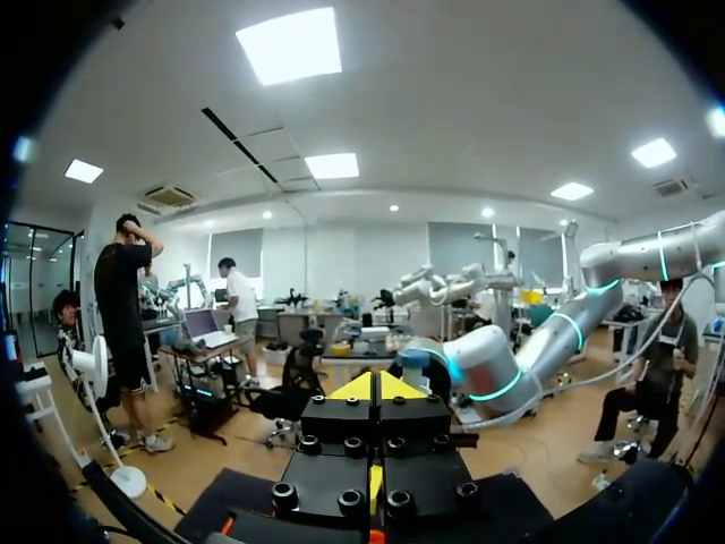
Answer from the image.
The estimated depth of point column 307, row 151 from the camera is 229 cm.
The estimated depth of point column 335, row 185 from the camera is 333 cm.
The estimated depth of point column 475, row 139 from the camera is 200 cm.
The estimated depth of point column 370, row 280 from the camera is 487 cm.
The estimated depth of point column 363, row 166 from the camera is 276 cm.
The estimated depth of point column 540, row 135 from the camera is 161 cm.
